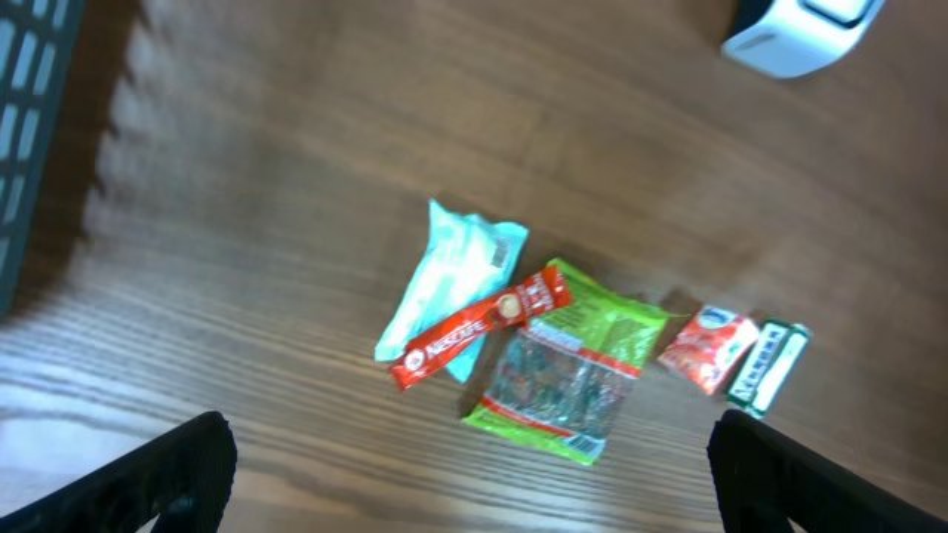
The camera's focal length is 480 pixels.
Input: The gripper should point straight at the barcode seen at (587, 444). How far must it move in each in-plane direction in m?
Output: 0.102 metres to the right, then 0.262 metres down
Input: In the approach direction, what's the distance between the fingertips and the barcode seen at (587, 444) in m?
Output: 0.247 metres
